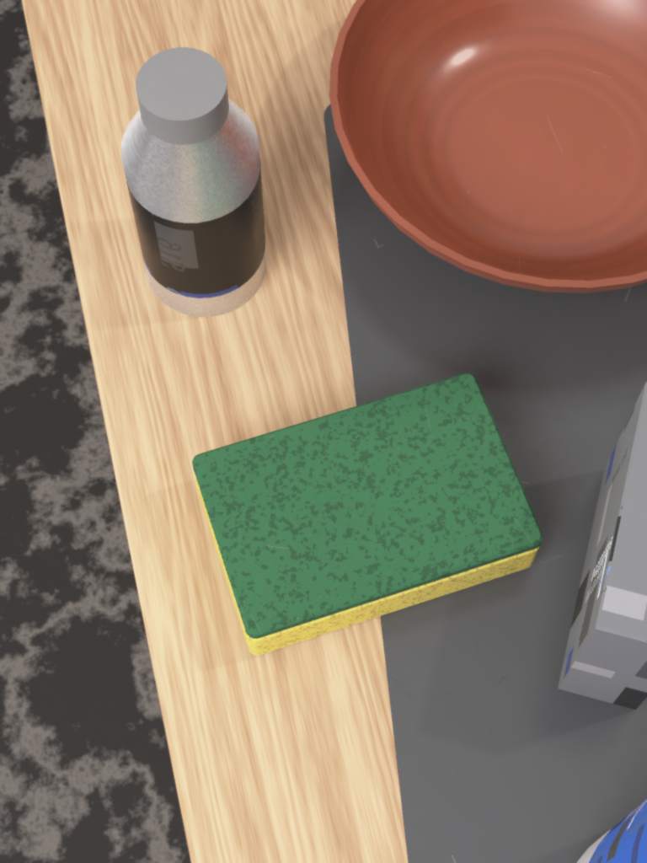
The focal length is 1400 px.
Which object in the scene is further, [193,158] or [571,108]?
[571,108]

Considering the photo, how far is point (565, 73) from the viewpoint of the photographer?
597 mm

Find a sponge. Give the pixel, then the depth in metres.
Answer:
(365,512), 0.489 metres

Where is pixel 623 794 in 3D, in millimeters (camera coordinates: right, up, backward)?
(102, -123, -476)

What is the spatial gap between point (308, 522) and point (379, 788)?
94mm

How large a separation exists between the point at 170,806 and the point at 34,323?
22.31 inches

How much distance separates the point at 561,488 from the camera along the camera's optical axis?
0.522m

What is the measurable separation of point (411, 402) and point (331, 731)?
4.72 inches

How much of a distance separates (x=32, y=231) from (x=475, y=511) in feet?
4.091

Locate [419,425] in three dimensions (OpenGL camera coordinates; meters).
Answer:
(0.034, 0.002, -0.503)

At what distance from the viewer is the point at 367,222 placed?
57.1 cm

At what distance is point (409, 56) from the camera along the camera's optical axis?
0.585 metres

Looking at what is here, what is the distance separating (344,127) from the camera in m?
0.538

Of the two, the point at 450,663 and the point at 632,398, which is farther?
the point at 632,398

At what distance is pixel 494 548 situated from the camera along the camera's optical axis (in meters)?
0.483

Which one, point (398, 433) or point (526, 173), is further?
point (526, 173)

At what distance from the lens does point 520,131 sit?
0.585 metres

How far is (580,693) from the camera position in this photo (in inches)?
19.19
